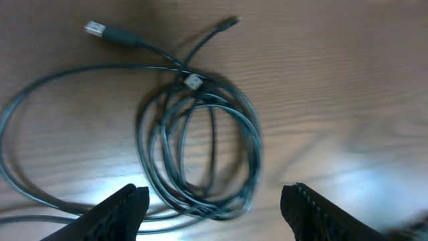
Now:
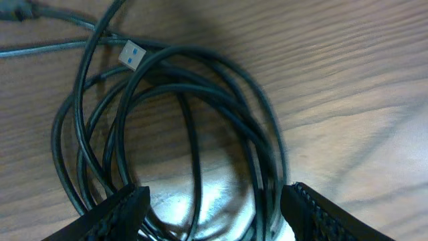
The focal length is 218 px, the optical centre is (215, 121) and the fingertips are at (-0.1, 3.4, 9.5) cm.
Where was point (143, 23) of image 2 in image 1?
[197, 62]
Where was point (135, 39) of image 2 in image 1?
[195, 72]
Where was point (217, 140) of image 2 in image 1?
[226, 138]
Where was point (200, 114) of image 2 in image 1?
[220, 121]
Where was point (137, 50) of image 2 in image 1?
[198, 80]
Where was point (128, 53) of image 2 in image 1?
[191, 80]
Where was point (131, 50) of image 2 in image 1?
[193, 79]
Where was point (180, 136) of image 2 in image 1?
[207, 132]
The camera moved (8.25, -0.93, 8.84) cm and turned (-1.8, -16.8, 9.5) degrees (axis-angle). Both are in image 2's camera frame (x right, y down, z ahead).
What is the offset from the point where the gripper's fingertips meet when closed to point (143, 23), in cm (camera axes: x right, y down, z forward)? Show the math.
Match in image 1: (197, 62)
Lens distortion: small
With the camera's turn undone = (197, 62) rotated by (1.8, 16.8, -9.5) degrees = (251, 52)
Parallax in x = 251 - 143 = 108 px
Pixels from centre = 251 - 215 = 36 px
Depth = (focal length * move right - pixels from centre * move ahead) / parallax = (218 * 8.25 - 36 * 8.84) / 108 = (1798.5 - 318.24) / 108 = 1480.26 / 108 = 13.7 cm
Right of the camera = (x - centre x) * depth / focal length = (143 - 215) * 13.7 / 218 = -4.5 cm
Down from the camera = (y - centre y) * depth / focal length = (23 - 121) * 13.7 / 218 = -6.2 cm
Offset = (right, down, depth) - fingertips = (-4.5, -6.2, 13.7) - (-0.1, 3.4, 9.5) = (-4.4, -9.6, 4.2) cm
Is that point where the fingertips would close? no
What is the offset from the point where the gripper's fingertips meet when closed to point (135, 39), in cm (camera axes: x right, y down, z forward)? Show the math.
Match in image 1: (195, 72)
Lens distortion: small
With the camera's turn undone = (195, 72) rotated by (1.8, 16.8, -9.5) degrees = (251, 63)
Parallax in x = 251 - 135 = 116 px
Pixels from centre = 251 - 215 = 36 px
Depth = (focal length * move right - pixels from centre * move ahead) / parallax = (218 * 8.25 - 36 * 8.84) / 116 = (1798.5 - 318.24) / 116 = 1480.26 / 116 = 12.8 cm
Right of the camera = (x - centre x) * depth / focal length = (135 - 215) * 12.8 / 218 = -4.7 cm
Down from the camera = (y - centre y) * depth / focal length = (39 - 121) * 12.8 / 218 = -4.8 cm
Offset = (right, down, depth) - fingertips = (-4.7, -4.8, 12.8) - (-0.1, 3.4, 9.5) = (-4.6, -8.2, 3.3) cm
Is that point where the fingertips would close? no
